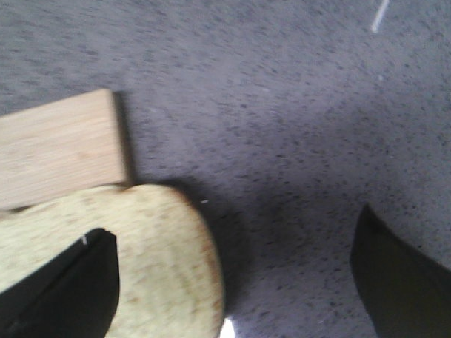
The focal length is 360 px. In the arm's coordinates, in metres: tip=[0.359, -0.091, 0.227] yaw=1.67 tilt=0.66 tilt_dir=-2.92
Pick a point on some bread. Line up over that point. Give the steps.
Bread: pixel (171, 296)
Where the gripper would land: (251, 256)
Error right in the image ≈ -0.042 m
Error up in the image ≈ -0.020 m
Image right, in the arm's axes = (cos(yaw), sin(yaw)) = (cos(1.67), sin(1.67)) = (-0.099, 0.995)
Image up, in the arm's axes = (-sin(yaw), cos(yaw)) = (-0.995, -0.099)
Move = error right * image right + error up * image up = -0.042 * (-0.099, 0.995) + (-0.020) * (-0.995, -0.099) = (0.024, -0.040) m
Target = tip + move = (0.359, -0.091) + (0.024, -0.040) = (0.383, -0.131) m
Distance to move = sqrt(0.024^2 + (-0.040)^2) = 0.047 m
Lined up already (within 0.02 m)? 0.047 >= 0.02, so no
